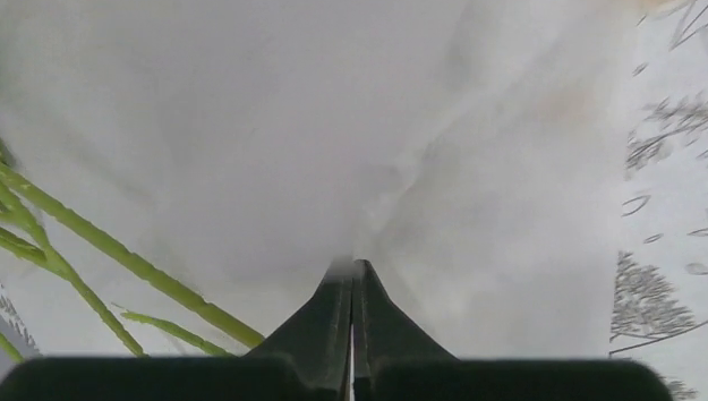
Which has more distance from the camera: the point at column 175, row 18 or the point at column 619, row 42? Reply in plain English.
The point at column 175, row 18 is more distant.

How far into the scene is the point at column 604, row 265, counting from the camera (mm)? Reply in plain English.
167 millimetres from the camera.

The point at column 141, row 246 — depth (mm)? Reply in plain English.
It's about 238 millimetres away.

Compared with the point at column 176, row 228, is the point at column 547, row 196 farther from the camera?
no

